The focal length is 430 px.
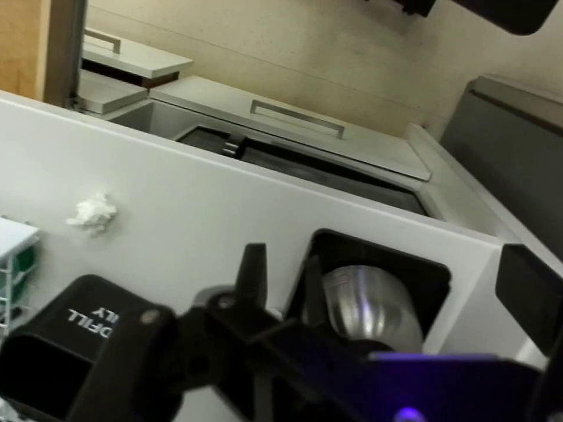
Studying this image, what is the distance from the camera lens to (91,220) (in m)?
0.605

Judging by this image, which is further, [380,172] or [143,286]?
[380,172]

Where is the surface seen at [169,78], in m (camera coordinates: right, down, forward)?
(-0.308, -0.366, 1.202)

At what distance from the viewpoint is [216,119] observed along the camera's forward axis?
1019 mm

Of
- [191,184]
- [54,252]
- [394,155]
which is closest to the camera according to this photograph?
[191,184]

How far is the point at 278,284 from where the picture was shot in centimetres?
66.0

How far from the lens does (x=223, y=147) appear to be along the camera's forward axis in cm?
86.2

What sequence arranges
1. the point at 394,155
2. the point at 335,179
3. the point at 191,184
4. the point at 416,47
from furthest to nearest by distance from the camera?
the point at 416,47 > the point at 394,155 > the point at 335,179 > the point at 191,184

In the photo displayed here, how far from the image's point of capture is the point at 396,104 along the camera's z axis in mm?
1429

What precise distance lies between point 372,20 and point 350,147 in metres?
0.529

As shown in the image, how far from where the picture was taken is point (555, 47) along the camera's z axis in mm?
1309

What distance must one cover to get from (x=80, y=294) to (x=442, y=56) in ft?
4.088

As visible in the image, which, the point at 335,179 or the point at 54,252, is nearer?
the point at 54,252

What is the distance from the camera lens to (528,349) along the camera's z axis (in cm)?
49.2

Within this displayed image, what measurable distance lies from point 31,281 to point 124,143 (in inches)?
11.67

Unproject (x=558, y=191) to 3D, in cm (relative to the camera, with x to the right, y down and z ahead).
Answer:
(49.7, -3.5, 75.4)

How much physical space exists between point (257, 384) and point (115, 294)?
2.034 ft

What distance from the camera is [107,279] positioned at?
0.680 metres

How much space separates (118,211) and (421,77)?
111.5 centimetres

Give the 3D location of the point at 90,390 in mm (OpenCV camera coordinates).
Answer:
(-37, 35, 86)

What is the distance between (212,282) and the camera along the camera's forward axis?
669 millimetres

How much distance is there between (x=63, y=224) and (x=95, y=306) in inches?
5.23
